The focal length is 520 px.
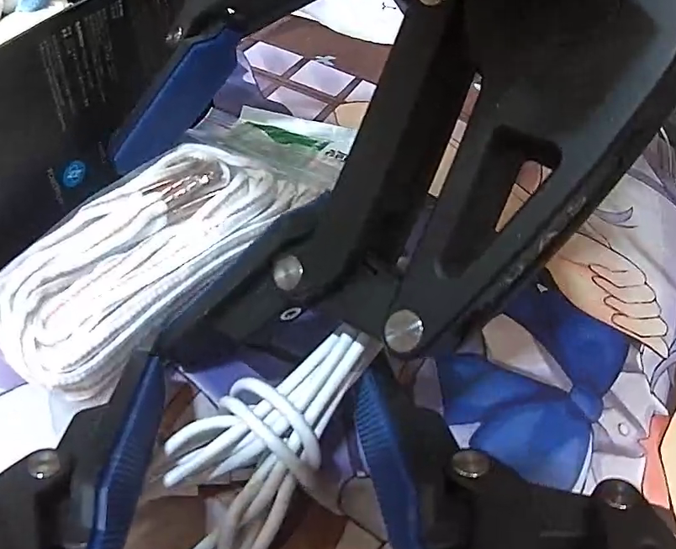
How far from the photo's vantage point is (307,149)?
7.26 inches

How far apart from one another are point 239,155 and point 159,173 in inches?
1.07

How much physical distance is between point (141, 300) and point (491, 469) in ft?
0.302

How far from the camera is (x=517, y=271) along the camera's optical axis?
78mm

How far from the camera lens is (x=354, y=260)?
0.094 meters

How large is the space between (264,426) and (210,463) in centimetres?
1.6

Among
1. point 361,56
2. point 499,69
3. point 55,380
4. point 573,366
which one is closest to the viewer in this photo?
point 499,69

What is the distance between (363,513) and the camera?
129 mm

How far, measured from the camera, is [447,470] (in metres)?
0.082

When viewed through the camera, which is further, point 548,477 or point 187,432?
point 548,477

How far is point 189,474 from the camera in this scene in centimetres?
11.4

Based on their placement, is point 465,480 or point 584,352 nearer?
point 465,480

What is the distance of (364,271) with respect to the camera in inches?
3.79

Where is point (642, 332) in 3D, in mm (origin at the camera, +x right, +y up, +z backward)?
(119, -24, -174)

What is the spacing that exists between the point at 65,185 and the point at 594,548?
6.89 inches

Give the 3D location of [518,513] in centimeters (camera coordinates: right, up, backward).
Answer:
(2.9, -3.7, -7.0)

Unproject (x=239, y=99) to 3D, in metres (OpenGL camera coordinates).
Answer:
(-0.044, 0.080, -0.222)

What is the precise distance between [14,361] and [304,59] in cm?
20.1

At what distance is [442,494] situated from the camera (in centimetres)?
7.8

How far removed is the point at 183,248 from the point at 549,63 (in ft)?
0.336

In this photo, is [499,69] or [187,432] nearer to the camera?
[499,69]

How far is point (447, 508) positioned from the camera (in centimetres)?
7.6

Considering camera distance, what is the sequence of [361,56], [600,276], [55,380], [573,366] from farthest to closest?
[361,56]
[600,276]
[573,366]
[55,380]
